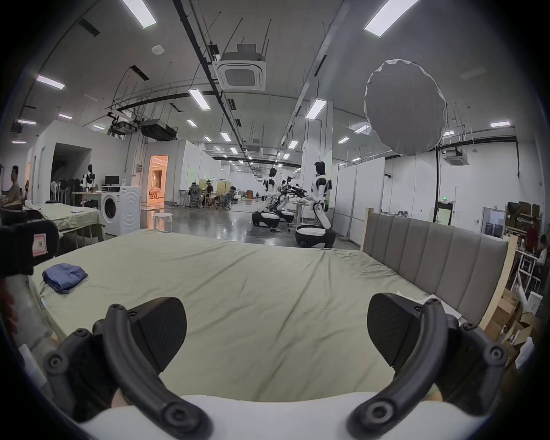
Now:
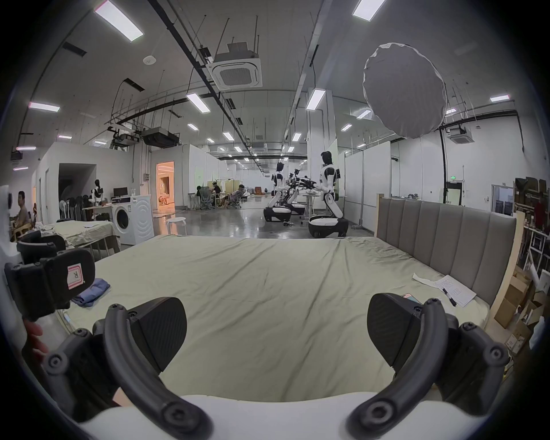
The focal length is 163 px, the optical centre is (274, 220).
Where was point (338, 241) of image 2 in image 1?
[323, 252]
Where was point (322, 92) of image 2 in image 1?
[323, 102]
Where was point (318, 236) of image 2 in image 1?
[304, 245]
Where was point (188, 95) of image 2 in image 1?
[191, 90]
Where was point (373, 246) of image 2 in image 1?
[358, 260]
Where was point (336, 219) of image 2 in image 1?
[323, 230]
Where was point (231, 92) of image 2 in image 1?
[234, 93]
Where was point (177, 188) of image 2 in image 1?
[168, 183]
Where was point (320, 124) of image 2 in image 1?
[318, 134]
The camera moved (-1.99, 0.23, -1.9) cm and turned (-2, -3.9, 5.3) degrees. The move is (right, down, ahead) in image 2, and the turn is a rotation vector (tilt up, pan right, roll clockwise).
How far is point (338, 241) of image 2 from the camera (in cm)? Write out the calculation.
In image 1: (323, 252)
Lens distortion: small
Without the rotation = (323, 252) rotated by (2, 3.9, -5.3) degrees = (338, 242)
Disparity in y = 242 − 241 = 1 px, too small to triangulate
Depth ≈ 117.1 cm
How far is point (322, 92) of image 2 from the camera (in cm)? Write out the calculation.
In image 1: (323, 102)
Lens distortion: too large to triangulate
Depth ≈ 321.4 cm
